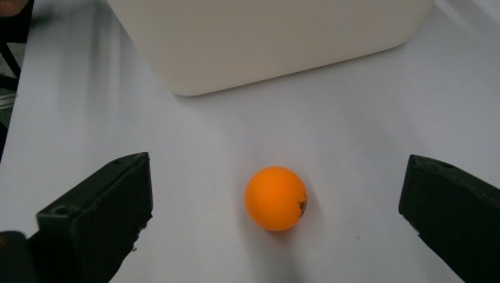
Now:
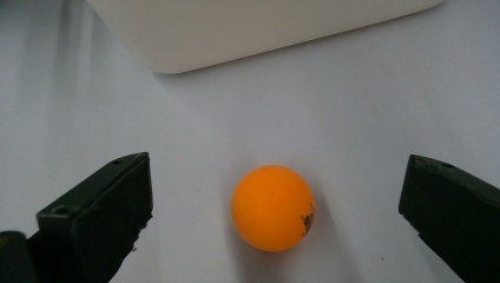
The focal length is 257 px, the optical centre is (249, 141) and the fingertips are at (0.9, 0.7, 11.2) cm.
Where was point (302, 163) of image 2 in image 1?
[298, 166]
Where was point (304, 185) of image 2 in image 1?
[300, 181]
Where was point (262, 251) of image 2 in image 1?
[268, 231]
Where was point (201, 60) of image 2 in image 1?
[215, 85]
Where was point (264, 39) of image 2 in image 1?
[267, 68]
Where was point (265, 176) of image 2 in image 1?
[270, 174]
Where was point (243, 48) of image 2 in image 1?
[249, 76]
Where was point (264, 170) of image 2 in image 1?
[269, 169]
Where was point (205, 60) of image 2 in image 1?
[218, 85]
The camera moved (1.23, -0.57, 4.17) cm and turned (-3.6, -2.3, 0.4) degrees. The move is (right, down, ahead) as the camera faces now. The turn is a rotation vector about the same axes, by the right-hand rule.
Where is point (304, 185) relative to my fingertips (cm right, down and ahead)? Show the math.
In image 1: (300, 181)
Lens distortion: small
Without the rotation = (300, 181) rotated by (3.6, 2.3, -0.4) degrees = (311, 164)
Shift in y = 164 - 185 = -21 px
Pixels from centre = 164 - 141 = 23 px
Depth = (focal length · move down - pixels from centre · move ahead) / shift = (257 · (-0.57) - 23 · 4.17) / (-21) = (-146.49 - 95.91) / (-21) = -242.4 / (-21) = 11.5 cm
Right of the camera = (x - centre x) · depth / focal length = (304 - 249) · 11.5 / 257 = 2.5 cm
Down from the camera = (y - centre y) · depth / focal length = (185 - 141) · 11.5 / 257 = 2.0 cm
From the fingertips = (right, down, depth) - fingertips = (2.5, 2.0, 11.5) - (0.9, 0.7, 11.2) = (1.6, 1.3, 0.3) cm
Between the fingers? maybe
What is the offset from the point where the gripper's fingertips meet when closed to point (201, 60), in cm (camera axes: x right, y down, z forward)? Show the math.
In image 1: (215, 85)
Lens distortion: small
Without the rotation = (215, 85) rotated by (3.6, 2.3, -0.4) degrees = (225, 68)
Shift in x = 225 - 201 = 24 px
Pixels from centre = 225 - 249 = -24 px
Depth = (focal length · move right - pixels from centre · move ahead) / shift = (257 · 1.23 - (-24) · 4.17) / 24 = (316.11 - (-100.08)) / 24 = 416.19 / 24 = 17.3 cm
Right of the camera = (x - centre x) · depth / focal length = (201 - 249) · 17.3 / 257 = -3.2 cm
Down from the camera = (y - centre y) · depth / focal length = (60 - 141) · 17.3 / 257 = -5.5 cm
From the fingertips = (right, down, depth) - fingertips = (-3.2, -5.5, 17.3) - (0.9, 0.7, 11.2) = (-4.1, -6.2, 6.1) cm
Between the fingers? no
